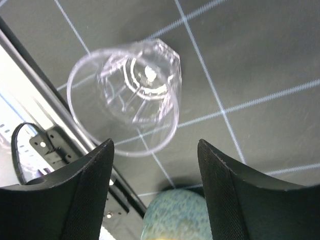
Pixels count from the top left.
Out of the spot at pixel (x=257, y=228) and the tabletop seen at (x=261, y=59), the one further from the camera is the tabletop seen at (x=261, y=59).
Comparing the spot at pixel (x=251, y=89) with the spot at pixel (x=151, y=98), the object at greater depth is the spot at pixel (x=151, y=98).
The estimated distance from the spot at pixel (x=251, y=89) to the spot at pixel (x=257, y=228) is 7 in.
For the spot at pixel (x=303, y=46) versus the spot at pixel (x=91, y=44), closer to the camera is the spot at pixel (x=303, y=46).
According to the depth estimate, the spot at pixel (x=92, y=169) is 4 in from the camera.
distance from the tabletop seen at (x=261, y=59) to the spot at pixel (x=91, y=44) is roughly 7 in
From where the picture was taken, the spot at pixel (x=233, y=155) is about 10 in away.
